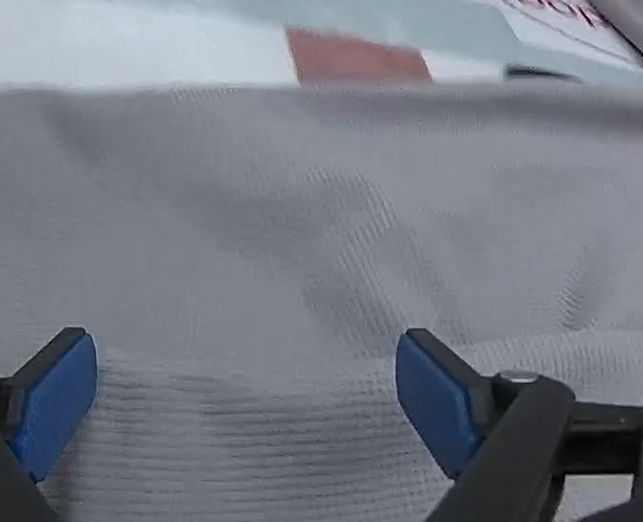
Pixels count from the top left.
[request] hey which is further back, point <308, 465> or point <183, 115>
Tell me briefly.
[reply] Point <183, 115>, by depth.
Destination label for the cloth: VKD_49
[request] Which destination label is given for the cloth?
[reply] VKD_49
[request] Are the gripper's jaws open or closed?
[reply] Open
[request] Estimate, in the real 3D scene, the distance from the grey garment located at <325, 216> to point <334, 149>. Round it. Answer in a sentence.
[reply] My estimate is 0.03 m.
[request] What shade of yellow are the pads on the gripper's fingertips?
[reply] The pads on the gripper's fingertips are blue, not yellow.
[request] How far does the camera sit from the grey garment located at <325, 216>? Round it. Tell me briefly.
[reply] Maybe 0.24 m.
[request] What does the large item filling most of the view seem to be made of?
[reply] Fabric
